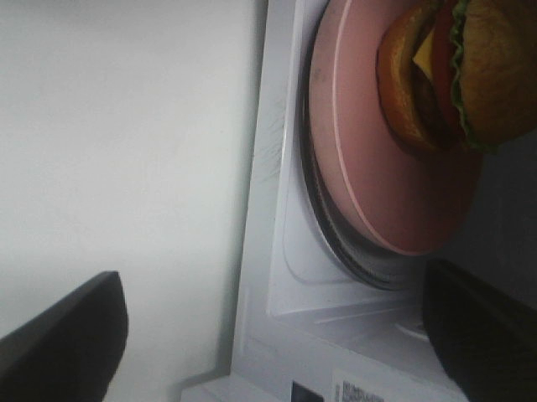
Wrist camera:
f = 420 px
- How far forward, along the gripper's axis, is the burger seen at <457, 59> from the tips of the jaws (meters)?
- 0.160 m forward.
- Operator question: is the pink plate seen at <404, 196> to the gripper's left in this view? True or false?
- false
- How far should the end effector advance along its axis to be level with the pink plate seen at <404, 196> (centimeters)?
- That'd be 19.4 cm.
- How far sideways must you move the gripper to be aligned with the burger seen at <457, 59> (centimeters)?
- 11.6 cm to the right, roughly.
